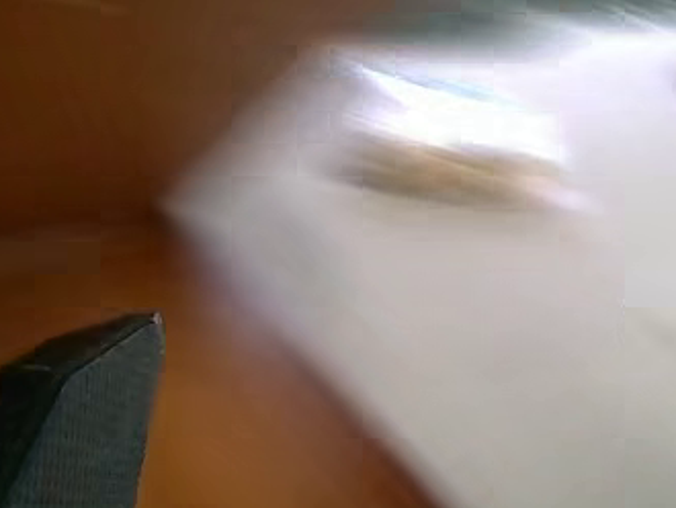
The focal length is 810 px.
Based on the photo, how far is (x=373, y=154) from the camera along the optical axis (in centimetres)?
39.2

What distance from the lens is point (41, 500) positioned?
66 millimetres

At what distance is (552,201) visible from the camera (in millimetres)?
379

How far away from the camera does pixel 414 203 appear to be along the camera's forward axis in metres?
0.36

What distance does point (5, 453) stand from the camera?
65 mm

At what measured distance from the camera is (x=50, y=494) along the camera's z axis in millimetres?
68

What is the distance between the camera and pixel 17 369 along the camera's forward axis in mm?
77

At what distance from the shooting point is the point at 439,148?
40.5 centimetres

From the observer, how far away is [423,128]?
42.1 cm
